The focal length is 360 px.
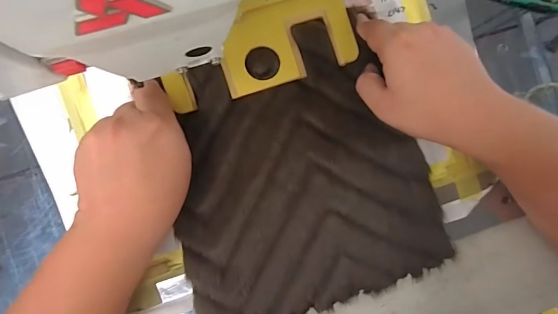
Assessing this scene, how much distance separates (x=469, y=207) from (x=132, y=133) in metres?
0.317

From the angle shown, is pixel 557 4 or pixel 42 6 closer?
pixel 42 6

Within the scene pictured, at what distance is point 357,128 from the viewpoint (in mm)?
330

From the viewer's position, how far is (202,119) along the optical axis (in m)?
0.332

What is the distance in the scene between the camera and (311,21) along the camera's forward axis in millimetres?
337

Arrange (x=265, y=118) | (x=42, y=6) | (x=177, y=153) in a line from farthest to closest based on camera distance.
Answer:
(x=265, y=118) > (x=177, y=153) > (x=42, y=6)

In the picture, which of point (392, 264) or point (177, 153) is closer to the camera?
point (177, 153)

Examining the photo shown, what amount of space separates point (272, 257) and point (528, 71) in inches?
12.61

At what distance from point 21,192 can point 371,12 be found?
1.210ft

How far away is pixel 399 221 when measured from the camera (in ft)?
1.084

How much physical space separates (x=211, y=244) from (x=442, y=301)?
250 mm

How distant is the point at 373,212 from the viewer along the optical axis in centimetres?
33.0

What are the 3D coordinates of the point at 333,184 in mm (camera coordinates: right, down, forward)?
(52, 26, 333)

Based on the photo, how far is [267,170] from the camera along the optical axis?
1.091 ft

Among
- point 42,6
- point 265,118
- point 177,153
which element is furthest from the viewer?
point 265,118

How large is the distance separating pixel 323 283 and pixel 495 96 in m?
0.224

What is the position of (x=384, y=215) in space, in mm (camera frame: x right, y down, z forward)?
(101, 56, 331)

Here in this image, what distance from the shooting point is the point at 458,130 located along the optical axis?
277 millimetres

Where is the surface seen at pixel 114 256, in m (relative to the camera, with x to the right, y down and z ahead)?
(-0.124, 0.076, 0.282)

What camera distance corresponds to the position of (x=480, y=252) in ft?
1.191

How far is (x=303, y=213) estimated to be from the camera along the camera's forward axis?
0.331m

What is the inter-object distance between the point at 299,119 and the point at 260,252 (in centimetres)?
12.8

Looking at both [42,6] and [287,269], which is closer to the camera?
[42,6]
